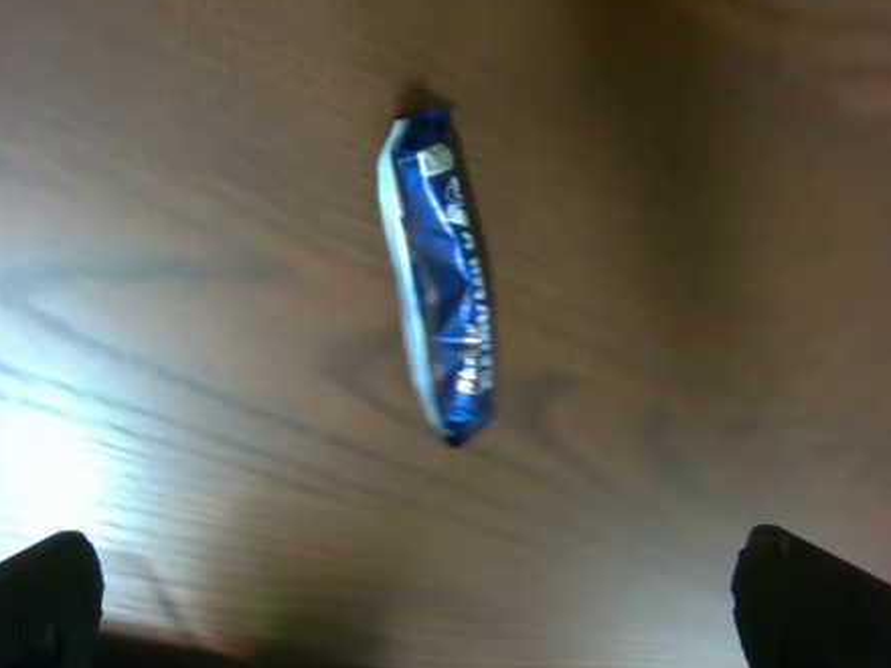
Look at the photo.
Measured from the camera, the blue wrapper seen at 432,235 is 0.274 m away.
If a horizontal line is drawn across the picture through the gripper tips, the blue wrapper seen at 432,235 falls above it.
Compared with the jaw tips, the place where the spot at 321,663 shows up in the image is lower.
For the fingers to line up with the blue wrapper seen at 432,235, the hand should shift 0.007 m to the right.
